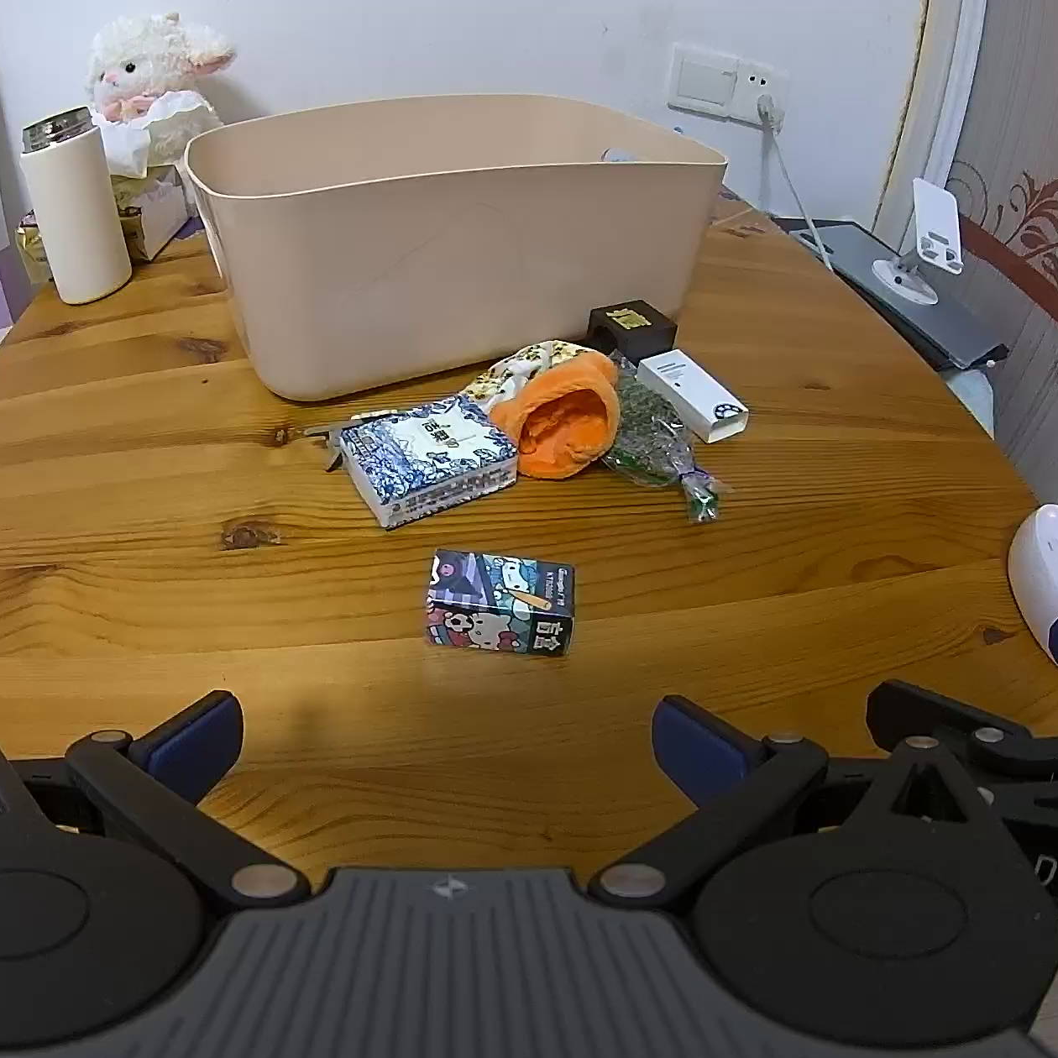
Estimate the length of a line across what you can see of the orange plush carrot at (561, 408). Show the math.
True span ≈ 4.2 cm
Endpoints: (542, 373), (590, 461)
Apparent span = √((590 - 542)² + (461 - 373)²) = 100 px
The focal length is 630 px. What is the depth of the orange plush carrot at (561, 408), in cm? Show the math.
Depth = focal length · true span / apparent span = 630 · 4.2 / 100 = 26.5 cm
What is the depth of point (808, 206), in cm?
69.6
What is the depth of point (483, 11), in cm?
48.9
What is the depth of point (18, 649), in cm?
21.5
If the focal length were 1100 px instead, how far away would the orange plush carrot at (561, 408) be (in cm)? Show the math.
Depth = focal length · true span / apparent span = 1100 · 4.2 / 100 = 46.2 cm
